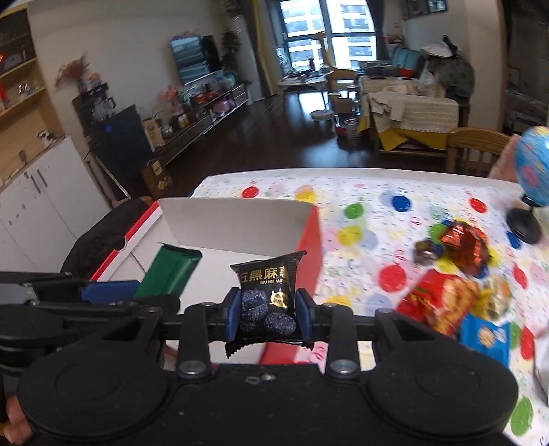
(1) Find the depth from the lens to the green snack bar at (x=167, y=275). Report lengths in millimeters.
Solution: I'd say 200 mm.
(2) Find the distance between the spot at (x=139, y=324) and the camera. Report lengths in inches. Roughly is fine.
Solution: It's 3 in away.
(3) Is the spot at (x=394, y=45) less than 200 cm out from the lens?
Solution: No
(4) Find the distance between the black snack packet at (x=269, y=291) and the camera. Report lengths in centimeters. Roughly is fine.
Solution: Somewhere near 14 cm.
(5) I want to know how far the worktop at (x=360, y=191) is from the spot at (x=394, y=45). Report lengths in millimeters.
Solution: My estimate is 4436 mm.
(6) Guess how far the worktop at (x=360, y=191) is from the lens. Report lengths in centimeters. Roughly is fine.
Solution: The worktop at (x=360, y=191) sits about 49 cm away.
